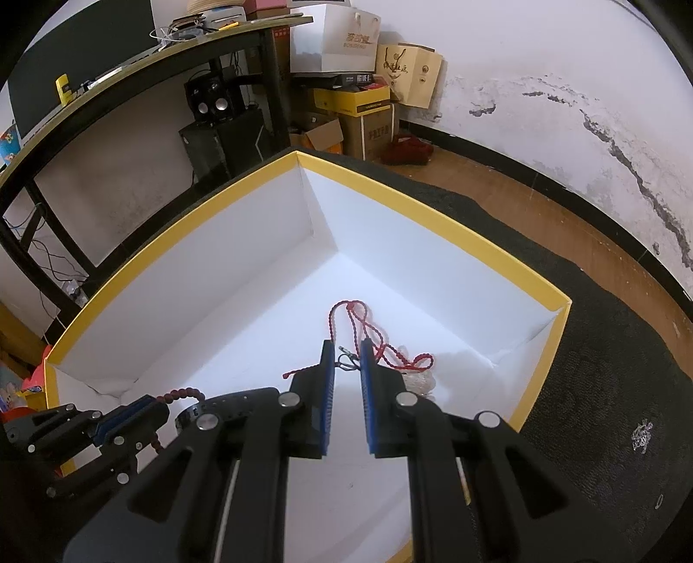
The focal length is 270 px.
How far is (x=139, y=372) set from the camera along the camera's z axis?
196mm

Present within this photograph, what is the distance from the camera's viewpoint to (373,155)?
1.202m

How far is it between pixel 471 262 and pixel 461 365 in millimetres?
93

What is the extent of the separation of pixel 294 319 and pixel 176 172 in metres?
1.156

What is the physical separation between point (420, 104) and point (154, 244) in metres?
1.380

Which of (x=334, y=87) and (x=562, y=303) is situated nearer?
(x=562, y=303)

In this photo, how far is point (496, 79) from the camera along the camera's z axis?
0.823 metres

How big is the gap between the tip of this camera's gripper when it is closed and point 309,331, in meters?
0.104

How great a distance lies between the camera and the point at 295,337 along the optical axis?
225mm

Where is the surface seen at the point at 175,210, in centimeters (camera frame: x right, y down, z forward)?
(-83.1, -35.1, 104.4)

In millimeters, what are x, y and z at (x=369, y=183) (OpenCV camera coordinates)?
(15, -70, 178)

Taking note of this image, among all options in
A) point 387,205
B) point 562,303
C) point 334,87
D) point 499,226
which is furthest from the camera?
point 334,87

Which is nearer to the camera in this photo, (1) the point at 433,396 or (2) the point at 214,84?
(1) the point at 433,396

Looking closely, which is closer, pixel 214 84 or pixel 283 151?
pixel 283 151

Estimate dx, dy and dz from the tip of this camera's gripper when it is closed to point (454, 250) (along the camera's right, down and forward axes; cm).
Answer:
(6.6, -5.8, 2.8)

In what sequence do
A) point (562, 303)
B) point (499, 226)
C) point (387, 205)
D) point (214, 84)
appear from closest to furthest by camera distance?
point (562, 303) → point (387, 205) → point (499, 226) → point (214, 84)

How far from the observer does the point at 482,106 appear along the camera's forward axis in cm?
98.2

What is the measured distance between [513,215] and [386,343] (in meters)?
1.075

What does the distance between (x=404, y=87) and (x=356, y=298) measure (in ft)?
4.169

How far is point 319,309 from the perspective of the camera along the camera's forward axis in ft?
0.786

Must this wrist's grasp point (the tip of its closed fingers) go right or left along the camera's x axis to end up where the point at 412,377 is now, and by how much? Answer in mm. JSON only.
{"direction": "right", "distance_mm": 49}

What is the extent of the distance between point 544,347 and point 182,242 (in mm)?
253

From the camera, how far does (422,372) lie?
0.196 meters

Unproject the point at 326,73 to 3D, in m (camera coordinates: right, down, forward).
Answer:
(-0.087, -0.833, 0.808)

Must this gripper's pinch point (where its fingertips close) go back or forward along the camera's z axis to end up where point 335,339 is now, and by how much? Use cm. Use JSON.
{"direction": "forward", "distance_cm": 9.2}

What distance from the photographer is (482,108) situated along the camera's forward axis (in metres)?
0.988

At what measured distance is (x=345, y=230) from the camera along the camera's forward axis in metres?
0.241
